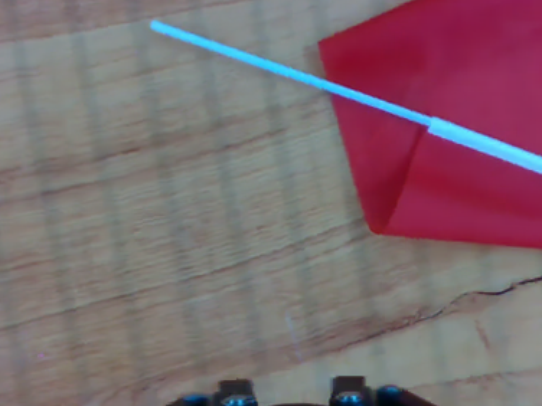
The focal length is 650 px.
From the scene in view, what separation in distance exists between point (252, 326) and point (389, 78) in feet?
0.618

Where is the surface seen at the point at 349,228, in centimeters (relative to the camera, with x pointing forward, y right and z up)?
(43.3, 5.3, -1.7)

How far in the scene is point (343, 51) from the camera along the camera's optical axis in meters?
0.430

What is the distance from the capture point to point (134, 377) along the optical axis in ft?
1.448

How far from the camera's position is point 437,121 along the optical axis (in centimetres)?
42.6

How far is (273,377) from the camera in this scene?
1.431 ft

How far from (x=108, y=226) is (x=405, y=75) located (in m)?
0.222

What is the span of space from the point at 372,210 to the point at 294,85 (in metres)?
0.098

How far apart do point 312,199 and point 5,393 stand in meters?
0.246

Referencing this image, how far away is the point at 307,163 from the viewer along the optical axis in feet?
1.425

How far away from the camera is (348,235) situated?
0.433 metres

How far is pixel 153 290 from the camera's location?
17.34 inches

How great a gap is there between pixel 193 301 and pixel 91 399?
96mm

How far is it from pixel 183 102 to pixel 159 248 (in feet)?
0.324

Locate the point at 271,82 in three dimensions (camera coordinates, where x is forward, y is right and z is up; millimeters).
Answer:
(435, 1, 80)

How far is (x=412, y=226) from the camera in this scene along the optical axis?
417 mm

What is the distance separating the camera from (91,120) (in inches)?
17.41

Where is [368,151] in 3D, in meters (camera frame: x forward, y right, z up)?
(0.431, 0.065, 0.034)
